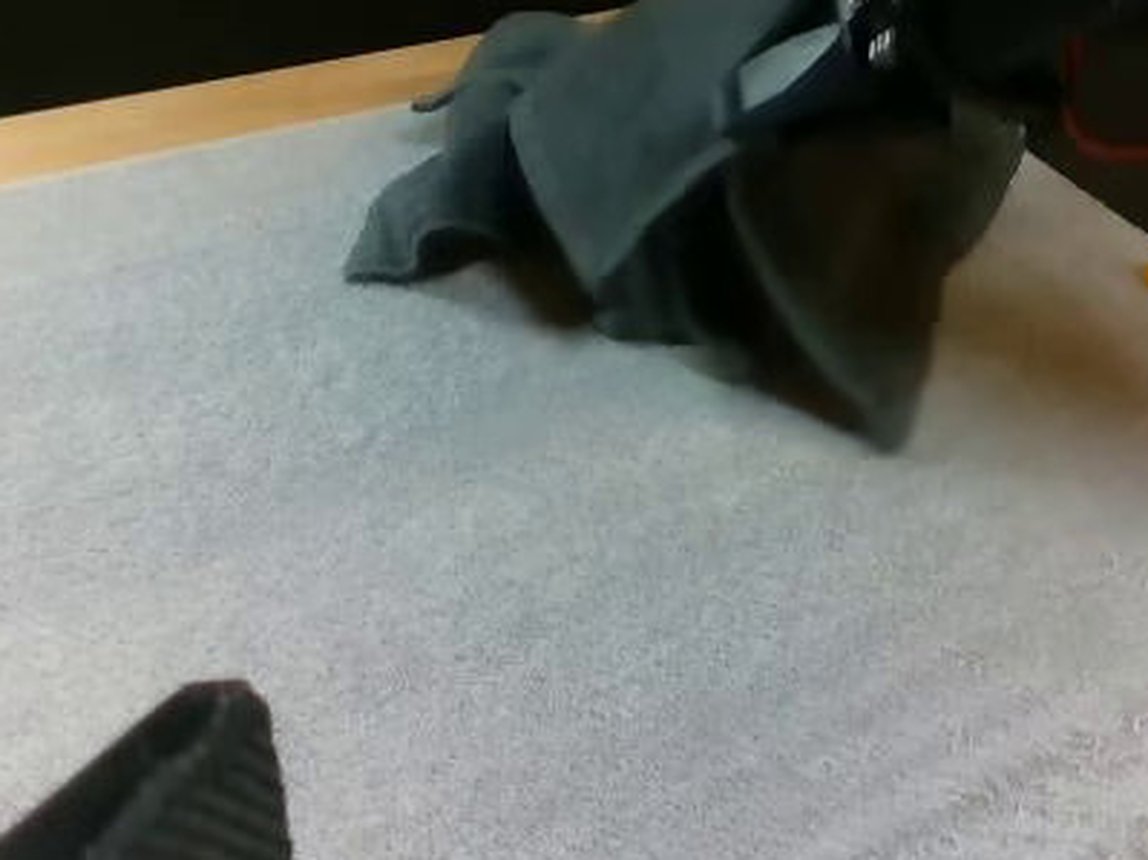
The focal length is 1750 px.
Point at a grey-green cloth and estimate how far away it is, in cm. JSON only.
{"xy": [795, 251], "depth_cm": 68.4}
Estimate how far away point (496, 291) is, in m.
0.735
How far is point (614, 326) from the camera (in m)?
0.724
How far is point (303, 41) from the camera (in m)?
1.191
